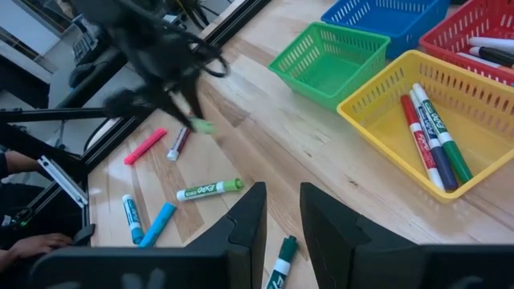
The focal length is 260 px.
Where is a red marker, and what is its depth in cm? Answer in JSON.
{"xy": [159, 132], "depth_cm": 58.2}
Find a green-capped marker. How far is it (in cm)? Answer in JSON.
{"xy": [222, 187], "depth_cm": 39.2}
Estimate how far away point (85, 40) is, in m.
1.142
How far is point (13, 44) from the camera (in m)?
3.889
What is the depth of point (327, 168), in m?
0.338
